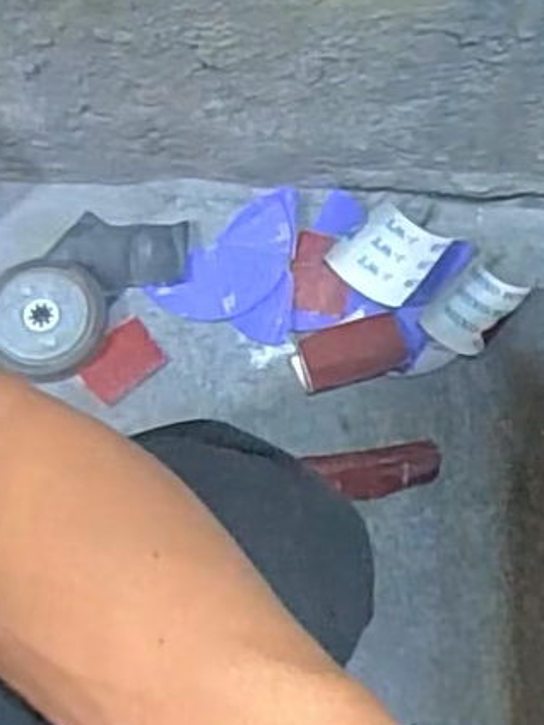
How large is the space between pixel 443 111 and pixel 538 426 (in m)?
0.290

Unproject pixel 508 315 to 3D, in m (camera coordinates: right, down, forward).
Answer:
(0.216, -0.043, 0.888)

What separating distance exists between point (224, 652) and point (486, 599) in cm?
56.3

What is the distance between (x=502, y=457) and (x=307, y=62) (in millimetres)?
379

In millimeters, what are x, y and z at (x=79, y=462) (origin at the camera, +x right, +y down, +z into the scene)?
(-66, 34, 350)

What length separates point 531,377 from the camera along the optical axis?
2.902 ft

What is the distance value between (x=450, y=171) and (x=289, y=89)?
0.180 meters

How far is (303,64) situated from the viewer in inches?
29.48

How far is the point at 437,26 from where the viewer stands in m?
0.701

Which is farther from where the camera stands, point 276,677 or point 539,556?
point 539,556

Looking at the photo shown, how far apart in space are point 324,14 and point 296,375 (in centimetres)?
32.5

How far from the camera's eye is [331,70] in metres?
0.755

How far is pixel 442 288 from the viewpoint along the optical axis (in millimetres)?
896

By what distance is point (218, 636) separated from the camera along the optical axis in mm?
315

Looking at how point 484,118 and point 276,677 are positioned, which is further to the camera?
point 484,118

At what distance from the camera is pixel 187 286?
0.888 metres

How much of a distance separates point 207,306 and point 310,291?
9.4cm

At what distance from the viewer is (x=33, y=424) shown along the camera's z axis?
1.163ft

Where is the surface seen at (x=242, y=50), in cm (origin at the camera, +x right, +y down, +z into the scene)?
(-2.3, -23.9, 73.7)

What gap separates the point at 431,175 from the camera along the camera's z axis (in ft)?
2.888
